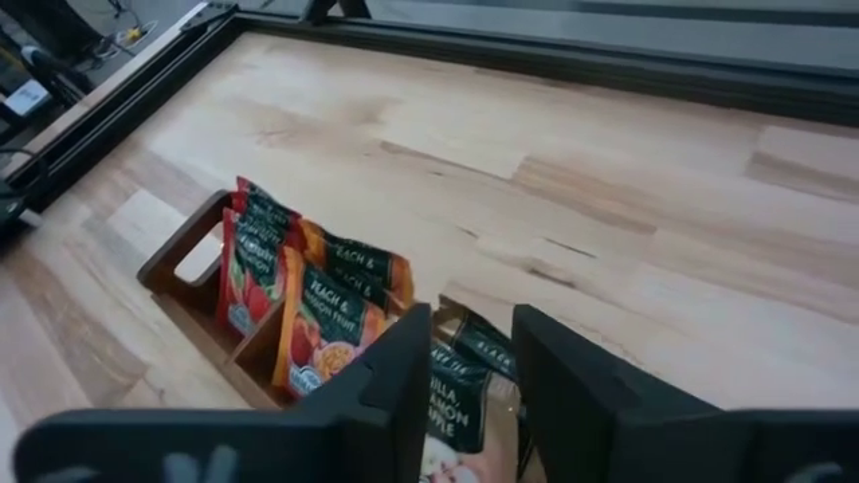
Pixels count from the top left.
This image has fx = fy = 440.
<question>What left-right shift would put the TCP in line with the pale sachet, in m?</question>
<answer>0.002 m to the left or so.</answer>
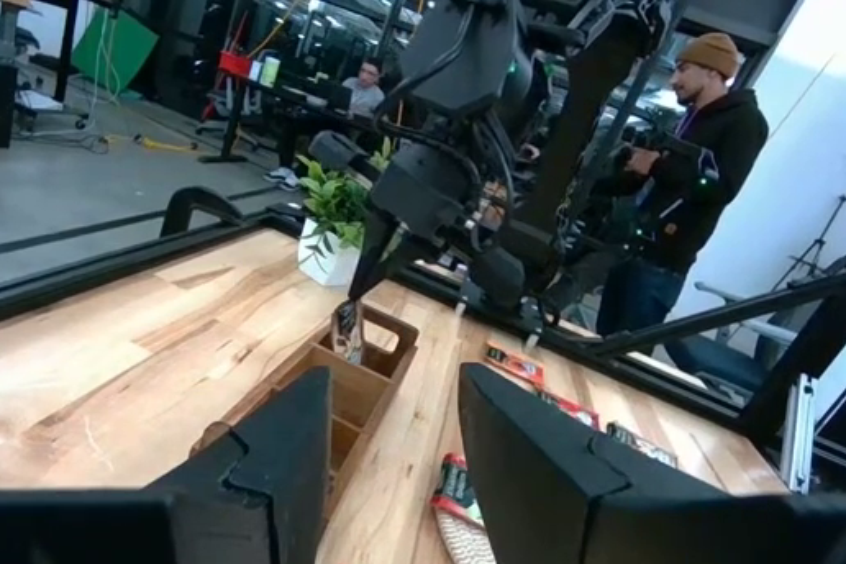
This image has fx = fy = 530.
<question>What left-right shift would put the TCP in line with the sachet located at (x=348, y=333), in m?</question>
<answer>0.013 m to the left or so.</answer>
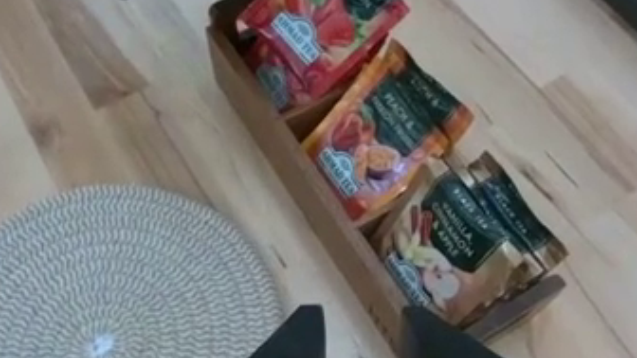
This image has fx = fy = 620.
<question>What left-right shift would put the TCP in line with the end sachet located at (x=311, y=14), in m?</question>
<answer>0.006 m to the left or so.</answer>
